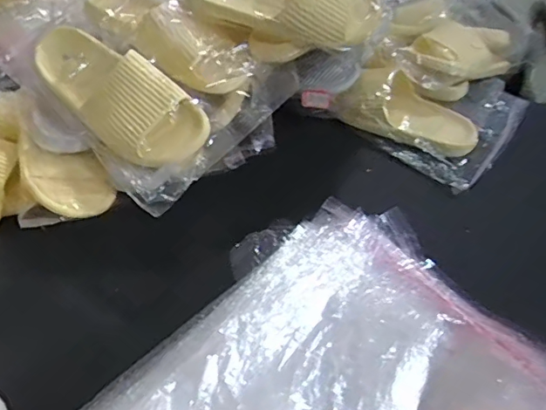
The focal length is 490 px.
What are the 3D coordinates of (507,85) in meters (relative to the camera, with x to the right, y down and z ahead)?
(0.413, -0.210, 0.861)

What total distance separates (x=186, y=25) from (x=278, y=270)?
0.31 metres

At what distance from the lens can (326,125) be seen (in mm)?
721

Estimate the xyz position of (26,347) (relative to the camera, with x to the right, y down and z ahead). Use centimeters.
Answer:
(-27.6, 16.0, 54.7)

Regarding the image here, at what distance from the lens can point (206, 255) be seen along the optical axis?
0.61 metres

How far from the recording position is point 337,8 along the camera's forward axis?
1.899ft

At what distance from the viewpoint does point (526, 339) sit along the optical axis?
0.44m

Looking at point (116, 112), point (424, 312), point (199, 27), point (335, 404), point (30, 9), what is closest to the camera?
point (335, 404)

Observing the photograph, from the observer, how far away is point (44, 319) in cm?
55.9

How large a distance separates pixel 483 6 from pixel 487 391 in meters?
0.76

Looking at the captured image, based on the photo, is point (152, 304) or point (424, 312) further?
point (152, 304)

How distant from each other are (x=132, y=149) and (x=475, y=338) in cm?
41.4

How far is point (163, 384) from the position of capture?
41.1 centimetres

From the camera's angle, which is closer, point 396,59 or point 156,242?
point 156,242

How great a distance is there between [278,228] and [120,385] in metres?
0.22

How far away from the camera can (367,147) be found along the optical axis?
716 mm

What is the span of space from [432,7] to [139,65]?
55.6cm

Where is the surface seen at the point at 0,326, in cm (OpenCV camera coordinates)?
(-30.3, 13.5, 54.3)

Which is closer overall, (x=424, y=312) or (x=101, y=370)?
(x=424, y=312)

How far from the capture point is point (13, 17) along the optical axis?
84.8cm

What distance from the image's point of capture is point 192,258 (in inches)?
23.62

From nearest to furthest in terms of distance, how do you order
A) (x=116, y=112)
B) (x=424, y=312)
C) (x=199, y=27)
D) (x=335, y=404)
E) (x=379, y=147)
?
(x=335, y=404), (x=424, y=312), (x=116, y=112), (x=199, y=27), (x=379, y=147)

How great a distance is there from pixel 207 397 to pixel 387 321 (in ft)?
0.62
